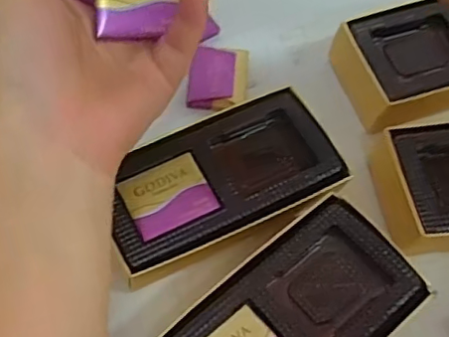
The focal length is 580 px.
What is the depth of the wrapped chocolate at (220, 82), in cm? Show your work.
Endpoints: (217, 48), (217, 110)
True span ≈ 3.4 cm
Span in pixels = 110 − 48 = 62 px
Distance = focal length × true span ÷ span in pixels = 580 × 3.4 ÷ 62 = 31.8 cm
